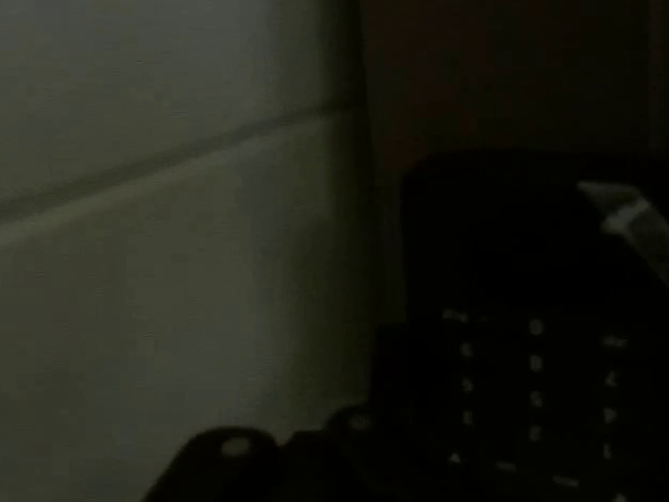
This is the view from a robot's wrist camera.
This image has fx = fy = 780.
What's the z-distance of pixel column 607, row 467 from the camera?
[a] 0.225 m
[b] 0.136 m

b

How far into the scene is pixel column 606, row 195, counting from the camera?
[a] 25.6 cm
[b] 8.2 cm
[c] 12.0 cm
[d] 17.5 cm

c

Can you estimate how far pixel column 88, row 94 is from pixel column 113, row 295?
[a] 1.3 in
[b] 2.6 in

a

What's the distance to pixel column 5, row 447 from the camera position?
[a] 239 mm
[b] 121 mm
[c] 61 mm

b

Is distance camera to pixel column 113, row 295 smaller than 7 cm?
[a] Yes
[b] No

b

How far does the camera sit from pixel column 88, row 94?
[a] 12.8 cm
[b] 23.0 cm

a

